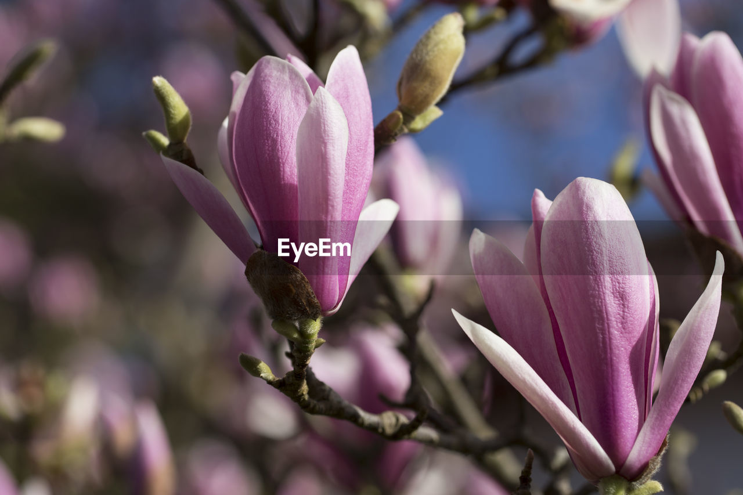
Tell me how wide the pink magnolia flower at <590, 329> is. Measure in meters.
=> About 0.080 meters
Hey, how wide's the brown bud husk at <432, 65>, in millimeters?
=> About 15 millimeters
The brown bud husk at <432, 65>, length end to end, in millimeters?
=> About 34 millimeters
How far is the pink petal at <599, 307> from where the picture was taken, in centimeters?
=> About 27.2 centimeters
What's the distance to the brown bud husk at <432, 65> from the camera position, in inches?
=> About 12.0 inches
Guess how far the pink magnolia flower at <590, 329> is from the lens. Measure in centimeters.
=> About 27.4 centimeters
